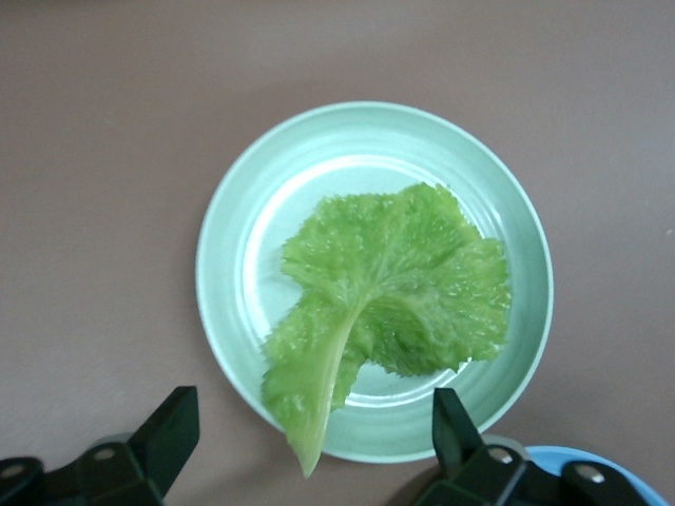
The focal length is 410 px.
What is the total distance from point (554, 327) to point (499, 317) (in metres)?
0.05

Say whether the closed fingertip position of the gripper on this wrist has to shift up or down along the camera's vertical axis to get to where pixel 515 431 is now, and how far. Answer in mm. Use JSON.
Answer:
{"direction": "down", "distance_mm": 43}

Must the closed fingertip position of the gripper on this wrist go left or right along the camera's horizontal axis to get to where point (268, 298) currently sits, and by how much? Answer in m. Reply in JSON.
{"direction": "left", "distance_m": 0.030}

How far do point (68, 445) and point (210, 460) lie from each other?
71 millimetres

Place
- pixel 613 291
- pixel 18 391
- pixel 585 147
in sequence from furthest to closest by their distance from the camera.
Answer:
pixel 585 147 > pixel 613 291 > pixel 18 391

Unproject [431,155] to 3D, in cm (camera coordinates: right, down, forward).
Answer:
(5.9, -6.6, 26.4)

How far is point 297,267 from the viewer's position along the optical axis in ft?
0.75

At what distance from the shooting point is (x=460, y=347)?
228 mm

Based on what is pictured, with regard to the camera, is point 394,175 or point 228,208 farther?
point 394,175

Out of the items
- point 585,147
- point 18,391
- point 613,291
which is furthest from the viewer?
point 585,147

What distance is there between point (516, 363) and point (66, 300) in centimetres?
25.5

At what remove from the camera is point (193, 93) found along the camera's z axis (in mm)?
260

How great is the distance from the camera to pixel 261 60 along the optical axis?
0.897 feet

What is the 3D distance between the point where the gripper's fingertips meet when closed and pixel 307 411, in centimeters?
3.1

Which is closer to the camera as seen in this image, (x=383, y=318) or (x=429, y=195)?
(x=383, y=318)

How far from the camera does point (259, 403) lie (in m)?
0.20

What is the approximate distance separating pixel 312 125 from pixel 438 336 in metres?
0.14

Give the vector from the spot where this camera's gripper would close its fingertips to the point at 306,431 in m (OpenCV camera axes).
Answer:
(-0.006, 0.019, 0.025)

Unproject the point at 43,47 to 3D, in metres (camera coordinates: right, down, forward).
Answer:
(-0.184, -0.130, 0.251)

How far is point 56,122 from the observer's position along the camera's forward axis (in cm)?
24.2

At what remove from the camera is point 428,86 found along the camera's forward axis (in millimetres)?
290

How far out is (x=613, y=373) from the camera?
0.27 meters

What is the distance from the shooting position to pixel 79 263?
8.88 inches

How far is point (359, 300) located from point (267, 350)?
0.184 feet

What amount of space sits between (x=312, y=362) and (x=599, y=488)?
138 mm

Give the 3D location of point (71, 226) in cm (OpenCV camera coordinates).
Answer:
(-15.2, -1.8, 22.9)
